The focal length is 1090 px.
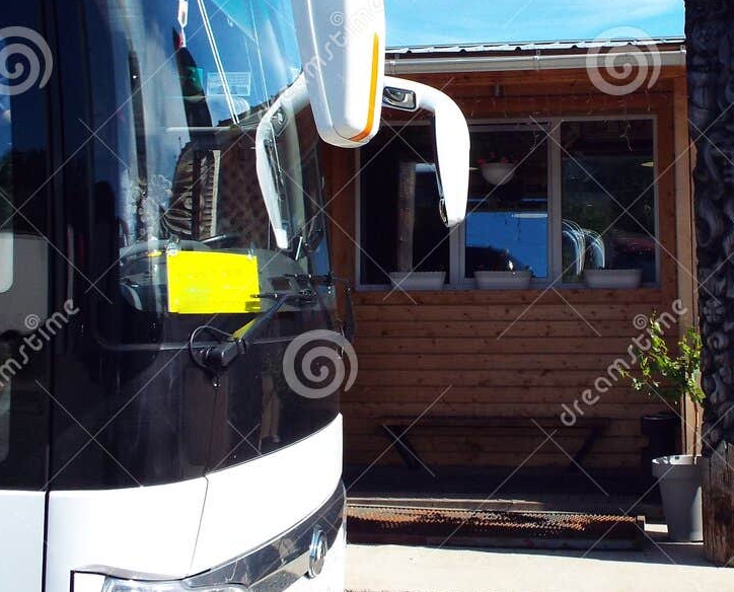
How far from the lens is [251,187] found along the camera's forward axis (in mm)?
3011

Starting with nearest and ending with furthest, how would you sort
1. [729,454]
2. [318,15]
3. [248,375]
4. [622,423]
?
[318,15] → [248,375] → [729,454] → [622,423]

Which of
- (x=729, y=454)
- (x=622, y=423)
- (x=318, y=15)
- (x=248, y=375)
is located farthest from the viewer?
(x=622, y=423)

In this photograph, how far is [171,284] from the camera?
102 inches

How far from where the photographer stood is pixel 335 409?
3.61m

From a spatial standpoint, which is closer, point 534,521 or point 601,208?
point 534,521

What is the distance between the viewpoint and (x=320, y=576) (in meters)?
3.31

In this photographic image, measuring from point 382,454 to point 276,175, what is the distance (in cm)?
619

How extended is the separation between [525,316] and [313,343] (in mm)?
5874

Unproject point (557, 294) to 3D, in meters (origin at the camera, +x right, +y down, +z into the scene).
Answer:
(1.59, -0.01, 8.98)

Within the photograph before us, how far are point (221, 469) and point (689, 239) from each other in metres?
5.97

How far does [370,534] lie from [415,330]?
2.58 meters

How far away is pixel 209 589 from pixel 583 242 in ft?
22.7

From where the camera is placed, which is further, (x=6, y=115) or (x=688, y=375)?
(x=688, y=375)

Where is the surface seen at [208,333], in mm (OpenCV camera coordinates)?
(-375, 86, 2665)

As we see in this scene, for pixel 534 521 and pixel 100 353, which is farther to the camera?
pixel 534 521

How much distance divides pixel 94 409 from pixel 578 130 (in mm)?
7243

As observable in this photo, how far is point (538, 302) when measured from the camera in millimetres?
8989

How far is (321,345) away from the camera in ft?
11.1

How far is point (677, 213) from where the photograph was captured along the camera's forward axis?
330 inches

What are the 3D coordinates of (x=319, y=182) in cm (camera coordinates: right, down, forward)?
(-16, -39, 371)

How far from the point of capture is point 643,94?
8818 mm

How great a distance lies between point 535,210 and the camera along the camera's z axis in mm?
9220
